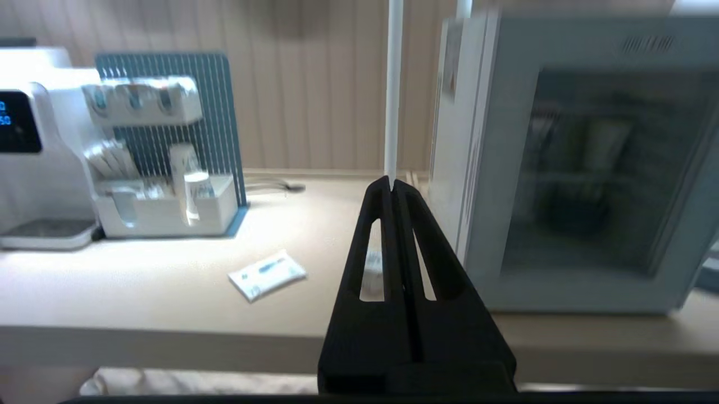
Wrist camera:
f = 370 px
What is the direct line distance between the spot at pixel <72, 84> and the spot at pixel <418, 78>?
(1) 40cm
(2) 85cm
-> 2
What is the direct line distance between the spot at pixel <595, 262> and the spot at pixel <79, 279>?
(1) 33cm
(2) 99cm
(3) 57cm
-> 2
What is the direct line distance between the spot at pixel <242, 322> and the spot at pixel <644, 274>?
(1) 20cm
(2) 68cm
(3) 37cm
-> 2
